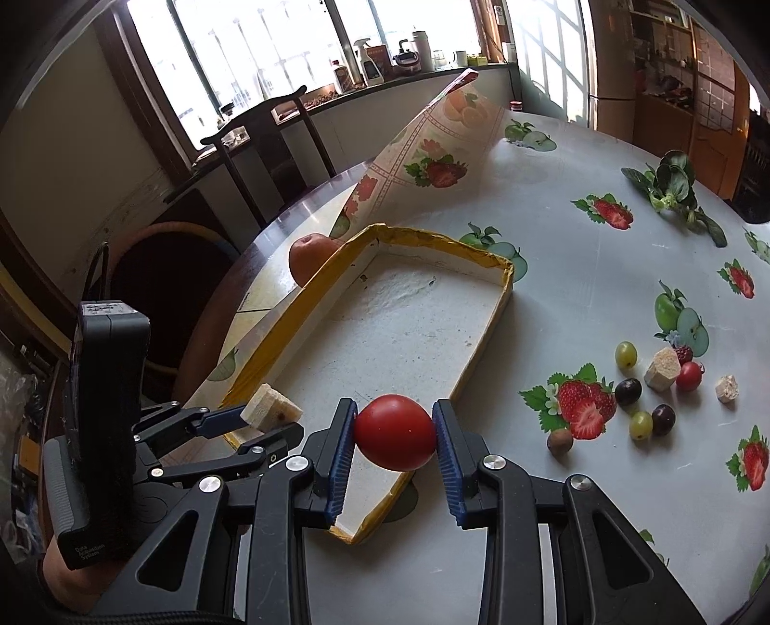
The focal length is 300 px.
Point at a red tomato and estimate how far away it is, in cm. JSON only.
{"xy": [394, 432], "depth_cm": 10.5}
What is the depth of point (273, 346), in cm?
29.8
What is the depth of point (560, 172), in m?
0.34
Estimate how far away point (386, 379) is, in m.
0.28
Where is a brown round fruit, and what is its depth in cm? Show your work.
Location: (308, 252)
Opposite edges: (290, 273), (324, 235)
Size in the image = sqrt((324 - 290)**2 + (273 - 235)**2) = 51 px
Physical size ~ 6.4 cm
Distance from the camera = focal length * physical size / size in the image = 300 * 6.4 / 51 = 37.6 cm
